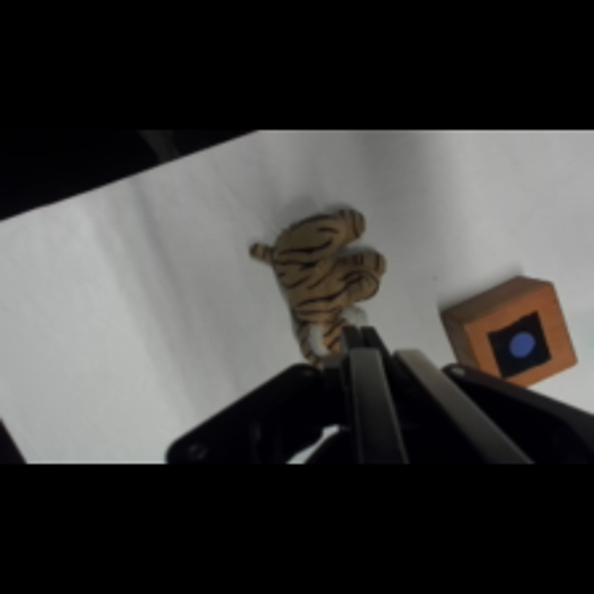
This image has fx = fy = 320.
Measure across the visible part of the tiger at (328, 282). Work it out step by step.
Physical size ~ 9.8 cm
Endpoints: (289, 303), (384, 255)
Size in the image = sqrt((384 - 289)**2 + (303 - 255)**2) = 106 px
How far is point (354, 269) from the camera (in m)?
0.271
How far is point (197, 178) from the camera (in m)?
0.284
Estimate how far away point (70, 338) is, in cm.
30.5
